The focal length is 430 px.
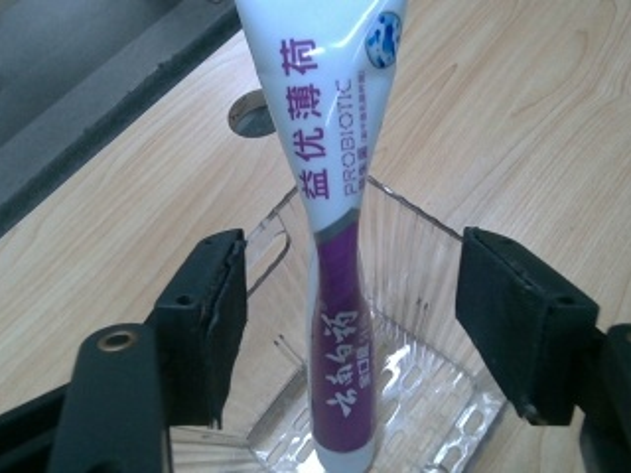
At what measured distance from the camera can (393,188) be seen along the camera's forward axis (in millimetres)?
269

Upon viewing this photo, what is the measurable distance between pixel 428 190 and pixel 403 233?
0.410 feet

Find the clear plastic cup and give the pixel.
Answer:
(422, 395)

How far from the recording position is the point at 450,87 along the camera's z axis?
30.2cm

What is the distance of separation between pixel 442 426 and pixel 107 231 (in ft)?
0.78

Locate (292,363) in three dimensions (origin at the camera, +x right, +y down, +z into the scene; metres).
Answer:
(-0.012, 0.064, 0.215)

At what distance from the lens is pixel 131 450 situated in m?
0.05

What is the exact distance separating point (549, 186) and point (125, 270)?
26.6cm

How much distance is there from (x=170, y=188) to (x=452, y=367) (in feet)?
0.70

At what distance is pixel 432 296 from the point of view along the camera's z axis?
0.17 metres

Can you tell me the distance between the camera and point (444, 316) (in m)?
0.18

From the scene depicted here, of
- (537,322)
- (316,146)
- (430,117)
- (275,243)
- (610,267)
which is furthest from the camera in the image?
(430,117)

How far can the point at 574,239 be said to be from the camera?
0.778 ft

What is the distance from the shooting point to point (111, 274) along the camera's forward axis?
27.0 cm

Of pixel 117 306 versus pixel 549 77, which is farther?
pixel 549 77

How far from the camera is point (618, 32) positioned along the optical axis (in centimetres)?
30.6

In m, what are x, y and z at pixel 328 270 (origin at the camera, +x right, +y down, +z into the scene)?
(0.004, 0.010, 0.121)

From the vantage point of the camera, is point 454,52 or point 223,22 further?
point 223,22
